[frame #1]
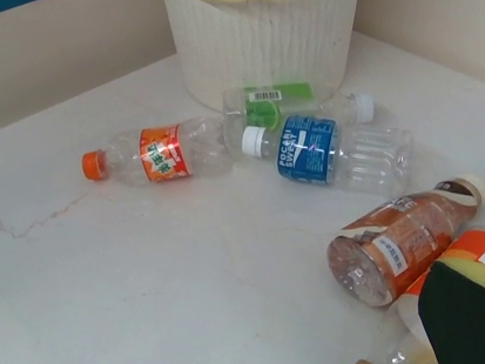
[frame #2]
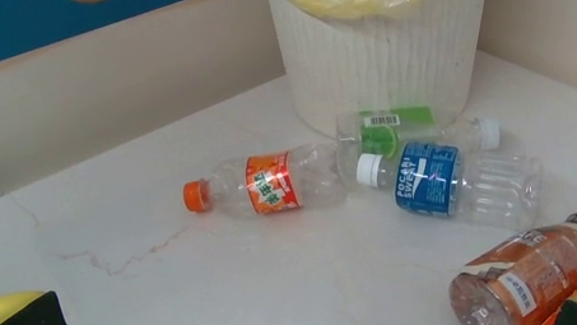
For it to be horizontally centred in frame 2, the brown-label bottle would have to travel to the left.
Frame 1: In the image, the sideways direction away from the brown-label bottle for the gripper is left.
